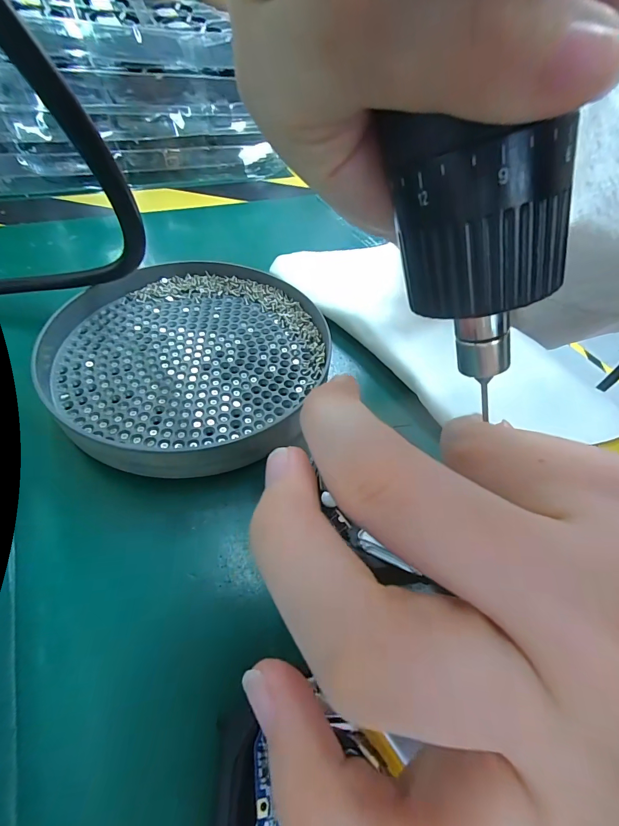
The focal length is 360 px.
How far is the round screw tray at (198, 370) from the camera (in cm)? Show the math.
Edges: (31, 370), (328, 370)
Physical size ≈ 12.8 cm
Apparent size = 328 - 31 = 297 px
Depth = focal length · physical size / apparent size = 360 · 12.8 / 297 = 15.5 cm
